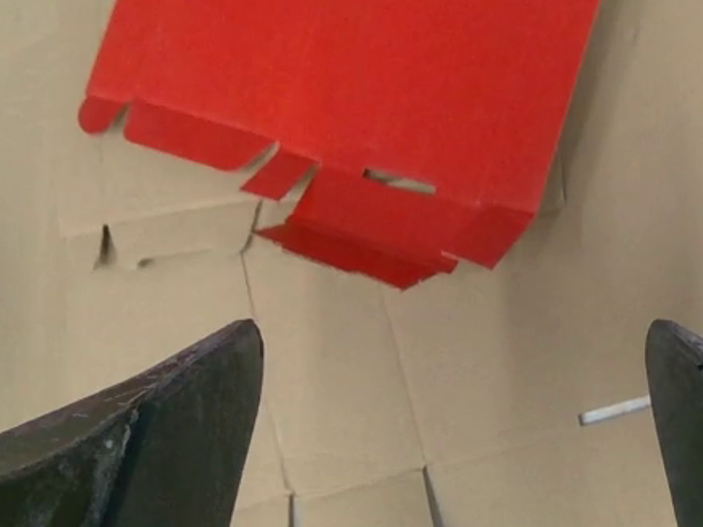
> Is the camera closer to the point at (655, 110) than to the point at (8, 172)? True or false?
true
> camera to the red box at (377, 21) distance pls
About 0.289 m from the camera.
